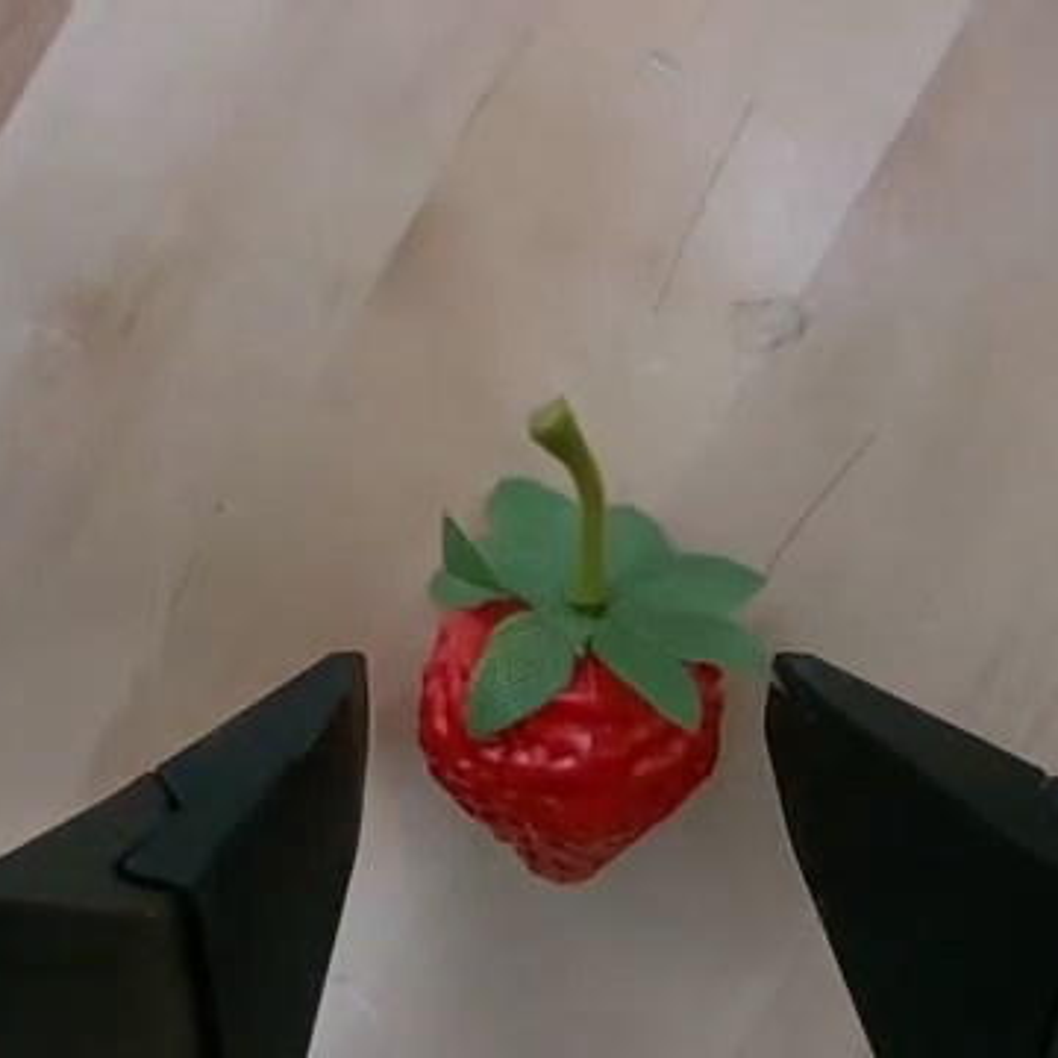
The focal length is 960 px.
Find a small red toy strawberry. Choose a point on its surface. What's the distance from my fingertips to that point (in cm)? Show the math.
Where the fingertips would meet: pixel (588, 704), depth ~ 11.0 cm
Small red toy strawberry: pixel (589, 645), depth ~ 9.3 cm
Forward = object depth - fingertip depth = 9.3 - 11.0 = -1.7 cm
Right of the fingertips ~ -0.1 cm
Down from the fingertips ~ -0.9 cm
Distance = sqrt(forward**2 + right**2 + down**2) = sqrt((-1.7)**2 + (-0.1)**2 + (-0.9)**2) = 1.9 cm
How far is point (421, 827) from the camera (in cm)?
11.6
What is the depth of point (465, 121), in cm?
11.0
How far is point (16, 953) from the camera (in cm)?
4.0
